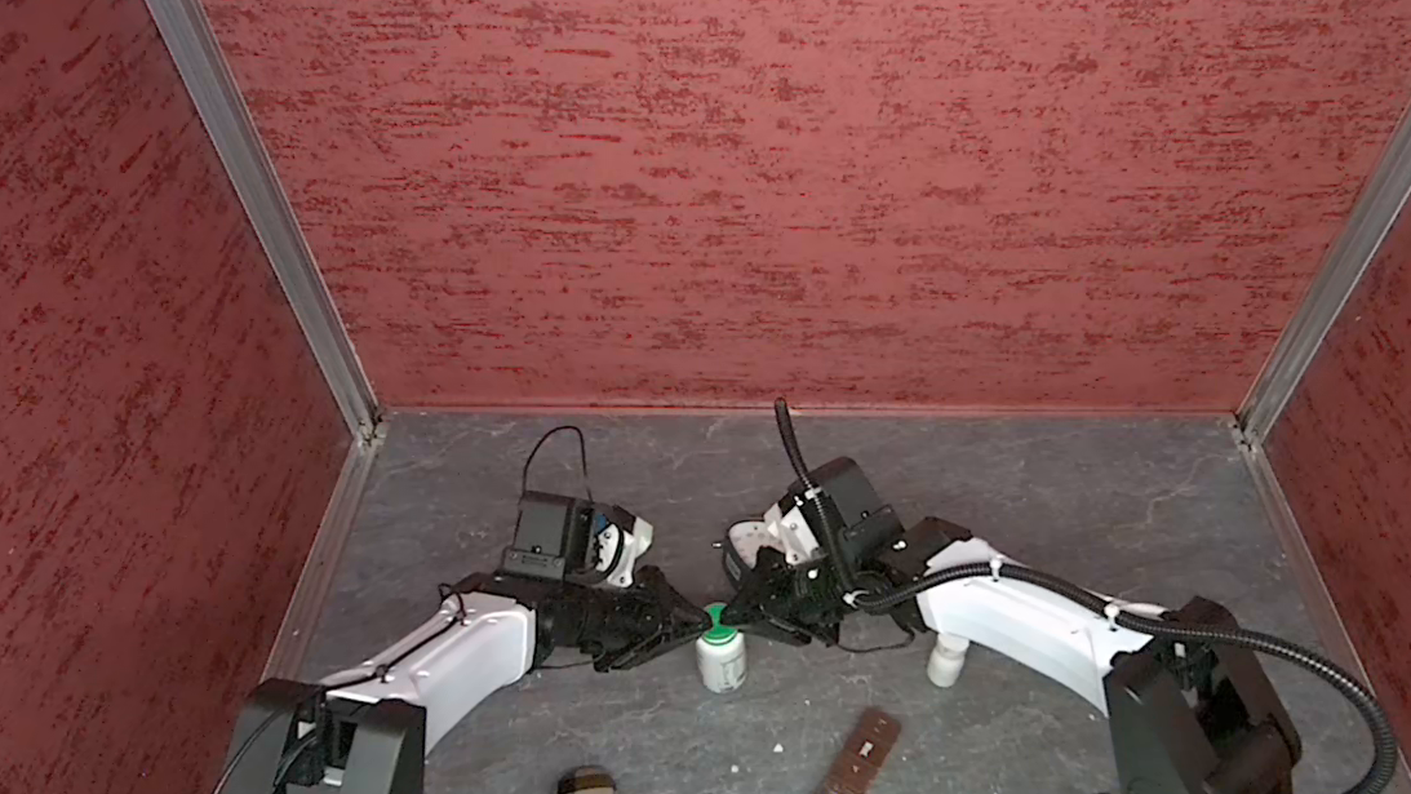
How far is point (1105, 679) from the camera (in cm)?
53.5
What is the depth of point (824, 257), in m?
1.075
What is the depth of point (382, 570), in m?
1.089
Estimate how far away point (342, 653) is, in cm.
102.4
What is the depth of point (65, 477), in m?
0.750
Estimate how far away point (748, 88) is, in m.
0.915
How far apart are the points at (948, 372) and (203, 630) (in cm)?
90.1
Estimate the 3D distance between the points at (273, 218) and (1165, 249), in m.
0.996
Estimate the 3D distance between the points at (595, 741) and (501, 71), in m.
0.671
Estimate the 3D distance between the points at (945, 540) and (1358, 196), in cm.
69.6
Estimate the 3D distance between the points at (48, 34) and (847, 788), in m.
0.921
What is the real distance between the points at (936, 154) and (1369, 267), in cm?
51.4
